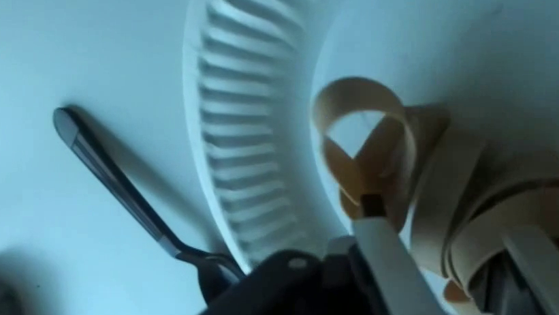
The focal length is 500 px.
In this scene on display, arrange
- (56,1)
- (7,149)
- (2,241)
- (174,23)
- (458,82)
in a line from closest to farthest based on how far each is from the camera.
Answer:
(458,82)
(174,23)
(56,1)
(7,149)
(2,241)

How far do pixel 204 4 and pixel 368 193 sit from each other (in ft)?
0.310

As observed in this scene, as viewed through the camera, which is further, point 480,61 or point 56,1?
point 56,1

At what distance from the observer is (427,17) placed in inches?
5.95

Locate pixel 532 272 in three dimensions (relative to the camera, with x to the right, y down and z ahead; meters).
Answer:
(0.059, 0.027, 0.111)

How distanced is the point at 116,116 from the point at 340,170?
5.11 inches

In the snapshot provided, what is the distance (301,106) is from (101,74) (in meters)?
0.106

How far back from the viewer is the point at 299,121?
17.9 centimetres

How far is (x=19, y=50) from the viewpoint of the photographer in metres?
0.255

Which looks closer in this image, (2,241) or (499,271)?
(499,271)

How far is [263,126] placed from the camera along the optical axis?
0.183 meters

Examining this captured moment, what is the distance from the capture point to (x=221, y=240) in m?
0.235

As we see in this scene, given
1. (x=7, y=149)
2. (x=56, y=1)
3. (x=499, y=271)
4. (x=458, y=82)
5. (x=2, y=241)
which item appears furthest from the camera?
(x=2, y=241)

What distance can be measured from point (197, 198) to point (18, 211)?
135 mm

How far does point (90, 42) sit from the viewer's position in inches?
9.04

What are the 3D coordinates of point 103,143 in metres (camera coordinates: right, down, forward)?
(-0.084, -0.007, 0.250)

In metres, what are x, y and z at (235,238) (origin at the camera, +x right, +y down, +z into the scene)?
(-0.018, 0.033, 0.209)

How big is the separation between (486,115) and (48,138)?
8.49 inches

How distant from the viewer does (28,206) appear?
300 millimetres

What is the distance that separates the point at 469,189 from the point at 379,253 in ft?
0.142

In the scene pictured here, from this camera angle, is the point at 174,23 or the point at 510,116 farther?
the point at 174,23

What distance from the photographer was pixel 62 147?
0.265 metres

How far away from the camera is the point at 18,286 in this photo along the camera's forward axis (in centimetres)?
33.8
